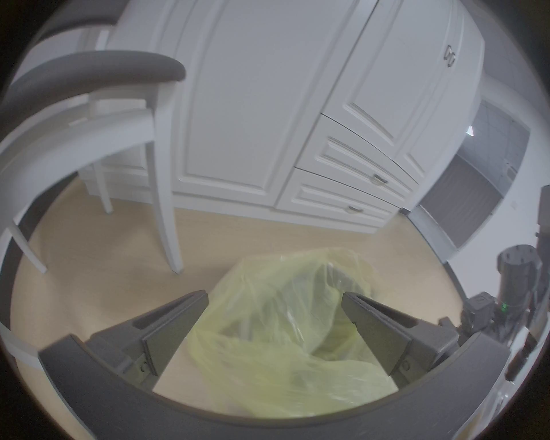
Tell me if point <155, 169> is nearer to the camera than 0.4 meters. yes
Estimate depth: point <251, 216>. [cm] 61 centimeters
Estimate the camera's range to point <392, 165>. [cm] 51 centimeters
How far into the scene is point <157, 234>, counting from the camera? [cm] 40 centimeters
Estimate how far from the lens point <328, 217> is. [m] 0.70 meters
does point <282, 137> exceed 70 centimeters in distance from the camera no
